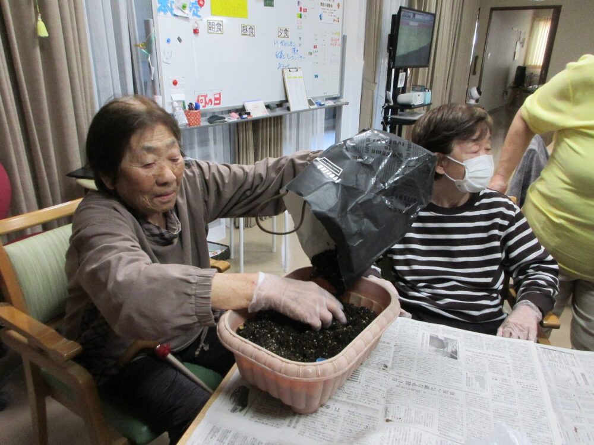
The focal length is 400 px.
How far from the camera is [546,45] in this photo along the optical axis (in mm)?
7098

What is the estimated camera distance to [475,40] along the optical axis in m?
7.66

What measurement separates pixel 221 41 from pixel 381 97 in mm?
2873

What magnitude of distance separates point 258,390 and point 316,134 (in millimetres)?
3283

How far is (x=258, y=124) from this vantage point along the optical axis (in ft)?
10.2

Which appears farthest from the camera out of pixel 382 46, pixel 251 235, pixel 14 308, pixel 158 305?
pixel 382 46

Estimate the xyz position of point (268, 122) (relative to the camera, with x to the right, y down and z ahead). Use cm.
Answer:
(-23, -79, 314)

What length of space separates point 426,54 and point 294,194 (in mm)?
4873

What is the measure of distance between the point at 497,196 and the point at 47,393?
4.93 ft

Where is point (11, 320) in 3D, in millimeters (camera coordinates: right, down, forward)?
(-697, 240, 971)

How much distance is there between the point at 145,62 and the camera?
2.20 m

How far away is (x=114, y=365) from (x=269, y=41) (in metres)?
2.49

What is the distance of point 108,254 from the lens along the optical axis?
2.57ft

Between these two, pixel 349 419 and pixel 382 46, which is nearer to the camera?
pixel 349 419

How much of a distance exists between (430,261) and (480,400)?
1.63 feet

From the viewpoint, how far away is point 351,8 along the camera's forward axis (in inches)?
146

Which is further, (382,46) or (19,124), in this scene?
(382,46)

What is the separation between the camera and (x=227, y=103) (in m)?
2.66

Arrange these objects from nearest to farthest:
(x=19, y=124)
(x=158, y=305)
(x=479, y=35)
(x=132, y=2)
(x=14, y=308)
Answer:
(x=158, y=305) → (x=14, y=308) → (x=19, y=124) → (x=132, y=2) → (x=479, y=35)

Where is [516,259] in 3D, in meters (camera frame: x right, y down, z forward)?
(0.68, 0.12, 1.24)

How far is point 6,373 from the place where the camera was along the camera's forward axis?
1.71 metres

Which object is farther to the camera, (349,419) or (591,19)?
(591,19)

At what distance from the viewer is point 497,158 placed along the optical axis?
564 centimetres
